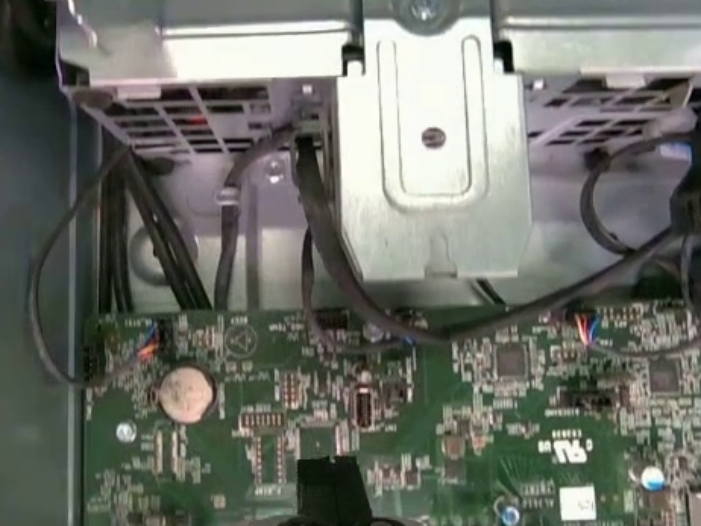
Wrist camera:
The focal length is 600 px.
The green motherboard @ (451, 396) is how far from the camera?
roughly 23.4 cm
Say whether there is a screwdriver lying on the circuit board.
No, there is no screwdriver on the circuit board.
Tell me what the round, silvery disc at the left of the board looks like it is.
It looks like a coin cell battery.
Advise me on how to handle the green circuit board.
Hold by the edges, avoiding static.
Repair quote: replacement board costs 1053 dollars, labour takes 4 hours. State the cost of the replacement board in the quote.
The replacement board costs 1053 dollars.
